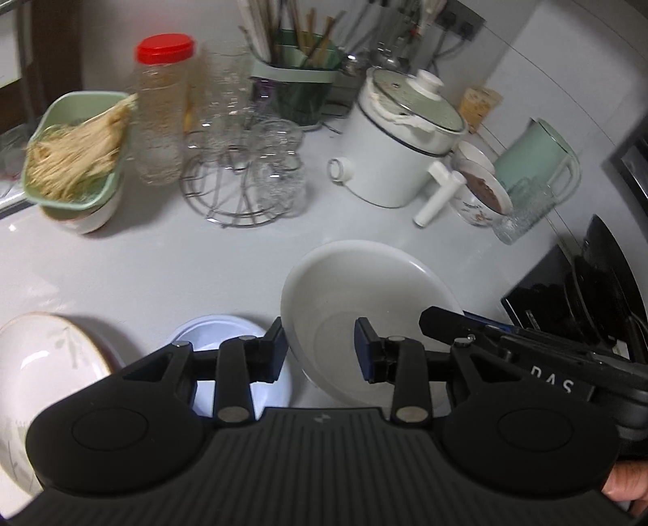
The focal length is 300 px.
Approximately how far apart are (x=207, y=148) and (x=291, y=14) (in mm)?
255

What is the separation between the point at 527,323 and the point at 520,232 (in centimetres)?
21.1

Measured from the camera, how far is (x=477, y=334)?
14.1cm

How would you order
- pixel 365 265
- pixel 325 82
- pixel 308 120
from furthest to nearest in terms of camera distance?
1. pixel 308 120
2. pixel 325 82
3. pixel 365 265

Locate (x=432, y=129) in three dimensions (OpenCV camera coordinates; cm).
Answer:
(14.2, -16.2, 35.5)

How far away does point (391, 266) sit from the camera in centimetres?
20.0

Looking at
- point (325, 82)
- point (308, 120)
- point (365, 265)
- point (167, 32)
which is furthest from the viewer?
point (308, 120)

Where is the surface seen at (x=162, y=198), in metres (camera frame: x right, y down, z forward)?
(-0.219, -0.075, 0.367)

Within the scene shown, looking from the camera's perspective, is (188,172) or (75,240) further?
(188,172)

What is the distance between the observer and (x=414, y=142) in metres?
0.38

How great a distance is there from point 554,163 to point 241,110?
66.8 centimetres

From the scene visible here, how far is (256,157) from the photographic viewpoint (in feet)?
1.09

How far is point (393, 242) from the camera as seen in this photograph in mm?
462

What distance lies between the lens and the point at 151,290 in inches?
11.71

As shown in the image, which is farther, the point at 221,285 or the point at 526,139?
the point at 526,139

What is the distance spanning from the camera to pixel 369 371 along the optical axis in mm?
109

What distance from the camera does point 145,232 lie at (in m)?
0.33

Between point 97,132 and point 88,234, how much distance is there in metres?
0.15

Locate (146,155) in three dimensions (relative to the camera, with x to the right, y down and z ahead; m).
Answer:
(-0.227, -0.126, 0.326)

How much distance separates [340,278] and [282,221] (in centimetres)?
23.6

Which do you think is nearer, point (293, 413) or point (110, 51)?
point (293, 413)

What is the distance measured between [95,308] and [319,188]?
0.36 m

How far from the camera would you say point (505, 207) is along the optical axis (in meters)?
0.55
